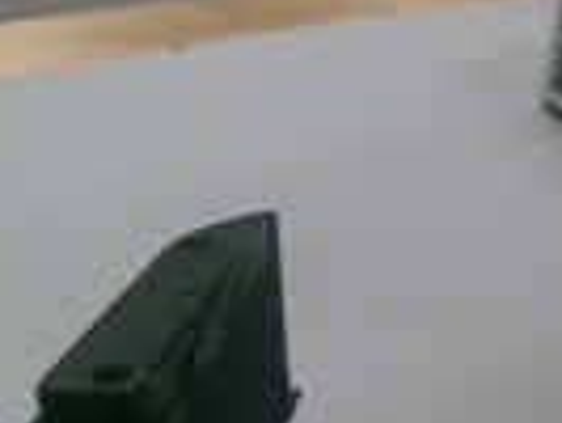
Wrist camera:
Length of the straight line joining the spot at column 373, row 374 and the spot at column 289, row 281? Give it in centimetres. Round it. They're about 5 centimetres apart.
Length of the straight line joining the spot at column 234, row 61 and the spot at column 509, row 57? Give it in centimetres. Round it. They're about 14 centimetres apart.
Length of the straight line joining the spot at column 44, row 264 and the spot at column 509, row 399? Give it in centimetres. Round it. They're about 16 centimetres apart.
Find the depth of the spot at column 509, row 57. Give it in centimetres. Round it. The depth is 47 centimetres.
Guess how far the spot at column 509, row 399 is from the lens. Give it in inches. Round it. Roughly 11 inches from the viewpoint.
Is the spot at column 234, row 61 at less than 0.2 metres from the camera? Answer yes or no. No
